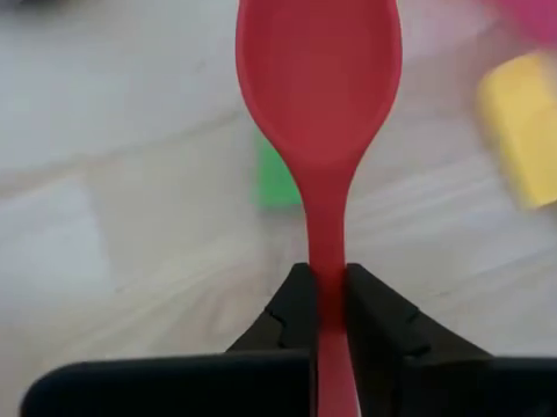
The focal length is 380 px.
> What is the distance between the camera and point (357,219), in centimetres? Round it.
16 centimetres
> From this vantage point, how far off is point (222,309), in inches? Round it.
7 inches
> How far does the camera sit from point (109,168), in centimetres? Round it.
18 centimetres
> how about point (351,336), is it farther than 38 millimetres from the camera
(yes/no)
yes
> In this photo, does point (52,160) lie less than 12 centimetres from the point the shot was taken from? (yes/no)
no
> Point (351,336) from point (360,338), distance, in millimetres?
8 millimetres
